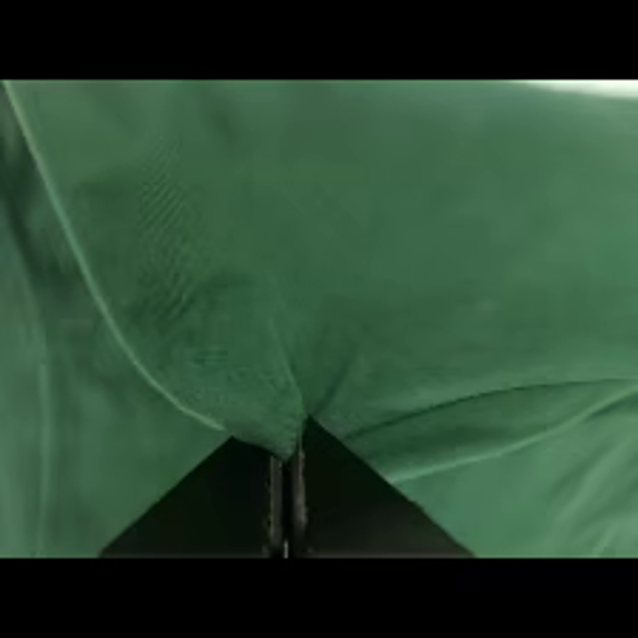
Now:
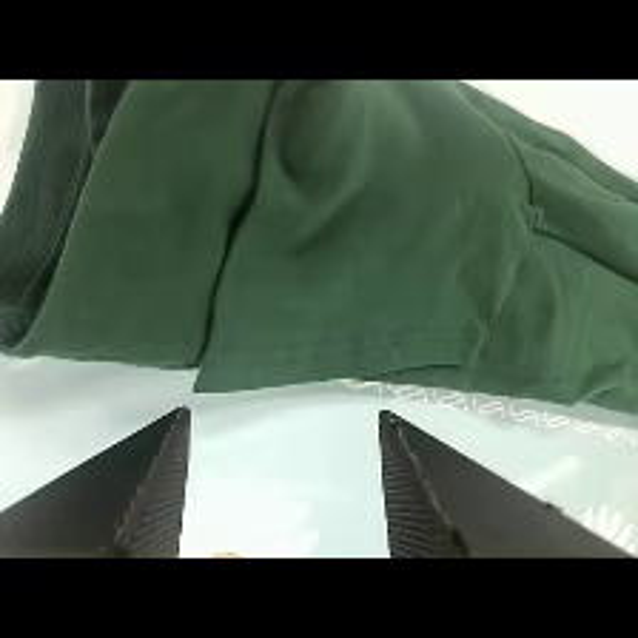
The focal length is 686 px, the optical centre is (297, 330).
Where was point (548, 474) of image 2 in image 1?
out of view
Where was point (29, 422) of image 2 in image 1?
out of view
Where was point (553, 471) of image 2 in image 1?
out of view
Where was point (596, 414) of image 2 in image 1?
out of view
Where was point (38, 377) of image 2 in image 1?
out of view
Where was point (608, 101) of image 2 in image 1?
out of view
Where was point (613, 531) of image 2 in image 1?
out of view
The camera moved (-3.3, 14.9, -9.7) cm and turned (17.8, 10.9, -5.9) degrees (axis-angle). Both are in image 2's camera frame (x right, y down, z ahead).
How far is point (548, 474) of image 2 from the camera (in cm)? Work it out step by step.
Same point in image 1: out of view, so can't triangulate
Estimated depth ≈ 45.7 cm
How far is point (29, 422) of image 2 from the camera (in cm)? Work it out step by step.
Same point in image 1: out of view, so can't triangulate
Estimated depth ≈ 27.0 cm
